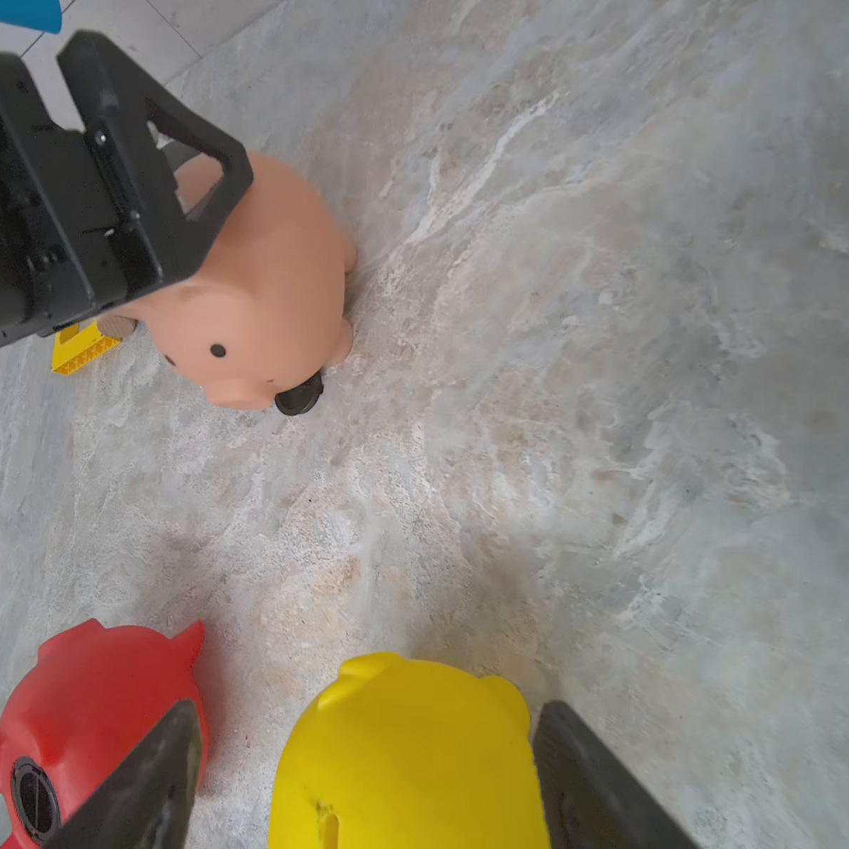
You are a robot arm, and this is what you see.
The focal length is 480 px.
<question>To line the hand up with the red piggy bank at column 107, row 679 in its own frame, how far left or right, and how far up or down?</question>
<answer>left by 14.2 cm and down by 13.1 cm</answer>
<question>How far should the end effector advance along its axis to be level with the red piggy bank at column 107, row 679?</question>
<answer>11.6 cm</answer>
